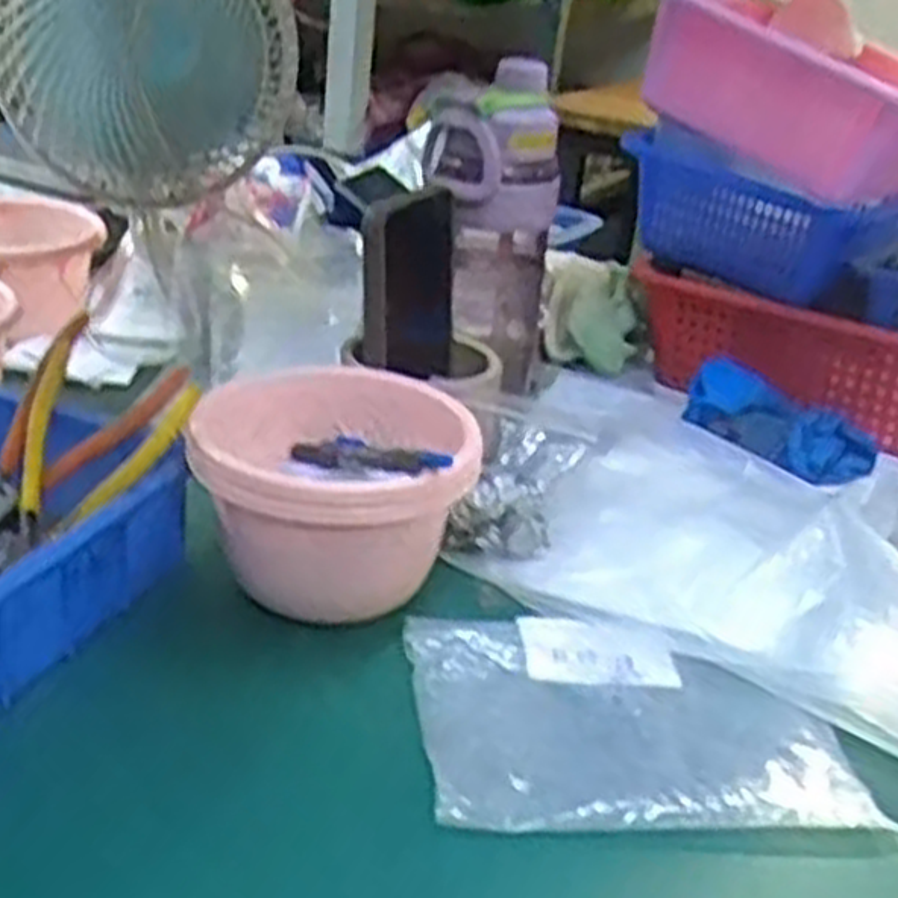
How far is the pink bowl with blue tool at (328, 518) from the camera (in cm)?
65.5
